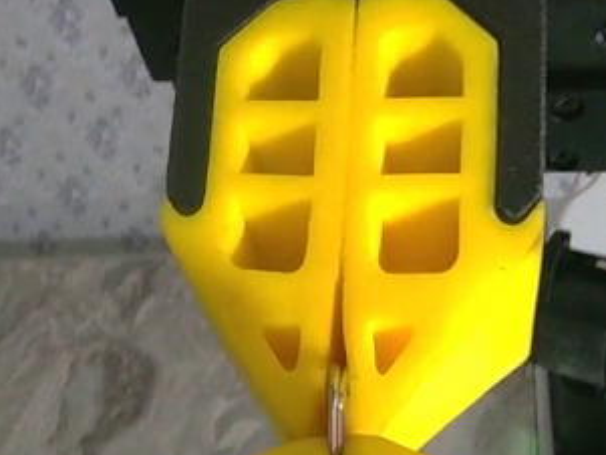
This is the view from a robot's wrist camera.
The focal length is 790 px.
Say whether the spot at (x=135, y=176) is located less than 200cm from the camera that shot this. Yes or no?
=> yes
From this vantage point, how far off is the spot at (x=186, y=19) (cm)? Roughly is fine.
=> Maybe 12cm.
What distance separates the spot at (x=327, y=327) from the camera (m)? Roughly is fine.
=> 0.10m.
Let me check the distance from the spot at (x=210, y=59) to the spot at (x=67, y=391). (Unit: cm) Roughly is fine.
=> Somewhere around 57cm.
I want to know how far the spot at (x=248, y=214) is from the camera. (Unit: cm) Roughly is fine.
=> About 11cm from the camera.
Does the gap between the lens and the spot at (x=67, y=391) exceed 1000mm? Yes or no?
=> no
